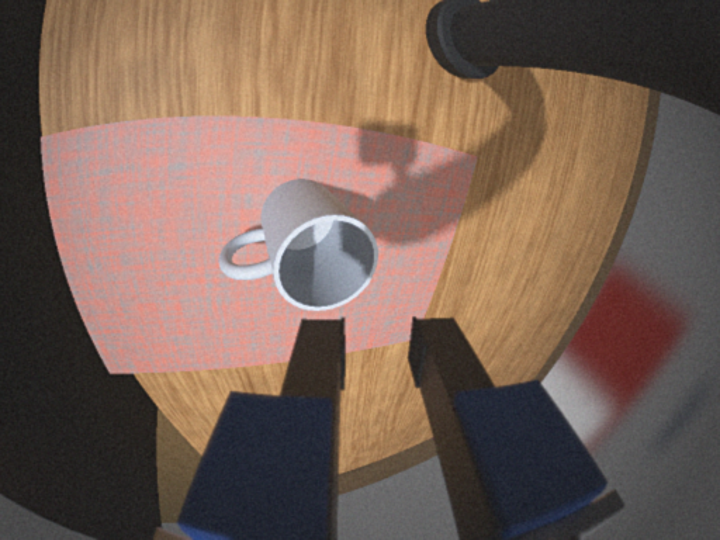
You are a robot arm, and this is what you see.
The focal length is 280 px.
The segment joining the mug seen at (x=315, y=253) and the spot at pixel (x=433, y=114) has a length of 177mm.
The segment joining the spot at pixel (x=144, y=89) and the spot at pixel (x=234, y=176) has a length of 108mm.
The segment joining the spot at pixel (x=73, y=203) and the spot at pixel (x=225, y=200) has a length of 146mm.
The segment joining the spot at pixel (x=408, y=249) and the spot at pixel (x=550, y=283) has a length of 449mm.
From the camera's viewpoint, the closer of the mug seen at (x=315, y=253) and the spot at pixel (x=234, y=176) is the spot at pixel (x=234, y=176).
